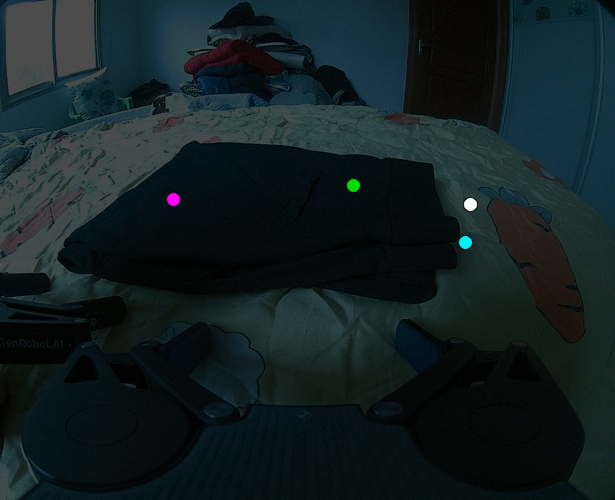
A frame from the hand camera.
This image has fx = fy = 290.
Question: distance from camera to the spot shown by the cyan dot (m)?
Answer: 0.193m

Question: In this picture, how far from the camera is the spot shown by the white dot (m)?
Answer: 0.244m

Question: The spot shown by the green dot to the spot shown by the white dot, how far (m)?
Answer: 0.129m

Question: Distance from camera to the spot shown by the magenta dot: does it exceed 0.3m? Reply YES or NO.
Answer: NO

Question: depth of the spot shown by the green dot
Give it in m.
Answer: 0.213m

